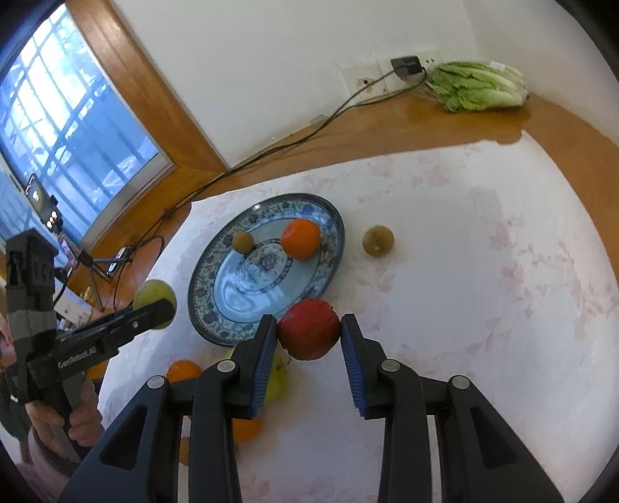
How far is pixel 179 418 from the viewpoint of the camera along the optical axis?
0.195ft

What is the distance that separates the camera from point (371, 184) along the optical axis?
24.7 centimetres

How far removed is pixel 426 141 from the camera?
10.49 inches

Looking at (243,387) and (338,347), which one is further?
(338,347)

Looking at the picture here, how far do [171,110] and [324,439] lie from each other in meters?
0.58

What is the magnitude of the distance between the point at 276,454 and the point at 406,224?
20.5 cm

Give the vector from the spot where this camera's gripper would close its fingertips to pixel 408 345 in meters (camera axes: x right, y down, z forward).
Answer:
(0.061, 0.018, 0.006)

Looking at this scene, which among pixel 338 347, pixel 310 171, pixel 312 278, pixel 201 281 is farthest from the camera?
pixel 310 171

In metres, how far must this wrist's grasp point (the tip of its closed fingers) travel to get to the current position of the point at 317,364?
0.04

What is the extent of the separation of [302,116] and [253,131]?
0.373 feet

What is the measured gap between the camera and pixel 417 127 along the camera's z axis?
0.980ft

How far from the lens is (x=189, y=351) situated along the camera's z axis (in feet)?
0.68

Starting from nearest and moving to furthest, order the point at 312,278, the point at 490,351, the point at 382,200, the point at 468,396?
the point at 468,396, the point at 490,351, the point at 312,278, the point at 382,200

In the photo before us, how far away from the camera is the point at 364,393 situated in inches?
2.61

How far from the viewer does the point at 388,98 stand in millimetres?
413

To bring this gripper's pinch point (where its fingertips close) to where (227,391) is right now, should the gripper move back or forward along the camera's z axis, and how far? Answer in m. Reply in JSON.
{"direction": "back", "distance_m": 0.064}

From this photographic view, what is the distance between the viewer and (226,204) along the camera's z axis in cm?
37.5

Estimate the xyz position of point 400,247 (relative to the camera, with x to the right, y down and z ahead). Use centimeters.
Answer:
(7.3, -1.0, 18.2)

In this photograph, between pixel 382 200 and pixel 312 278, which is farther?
pixel 382 200

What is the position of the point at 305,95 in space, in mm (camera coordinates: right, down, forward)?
(-9, -353, 424)

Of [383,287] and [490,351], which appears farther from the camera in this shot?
[383,287]

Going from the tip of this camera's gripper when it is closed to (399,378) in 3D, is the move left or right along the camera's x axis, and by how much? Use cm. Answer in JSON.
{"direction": "right", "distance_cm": 2.8}

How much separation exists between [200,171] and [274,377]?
0.50 metres

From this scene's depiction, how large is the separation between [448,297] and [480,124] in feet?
0.98

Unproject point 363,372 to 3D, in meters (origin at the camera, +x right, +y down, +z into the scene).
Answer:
(0.018, 0.037, 0.072)

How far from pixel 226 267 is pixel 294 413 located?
0.17 m

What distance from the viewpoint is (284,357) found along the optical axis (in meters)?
0.17
